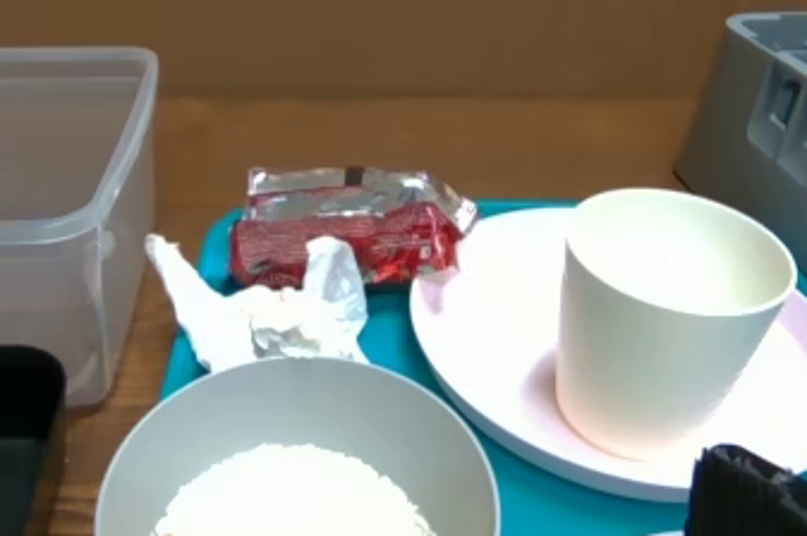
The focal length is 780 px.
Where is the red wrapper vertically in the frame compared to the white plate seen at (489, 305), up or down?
up
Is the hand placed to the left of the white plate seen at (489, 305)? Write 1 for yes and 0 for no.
1
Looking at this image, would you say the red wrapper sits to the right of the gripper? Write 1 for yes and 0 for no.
1
